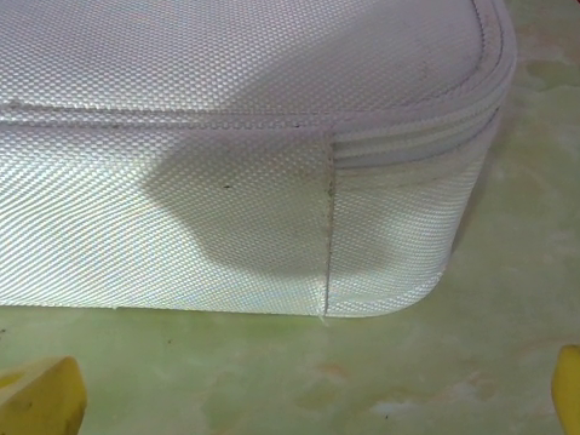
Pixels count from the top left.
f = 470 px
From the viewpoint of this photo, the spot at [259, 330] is 17.4 cm away.
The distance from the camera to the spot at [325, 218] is 12.7 cm.
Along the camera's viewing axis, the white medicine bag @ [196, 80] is 11.9 cm out.
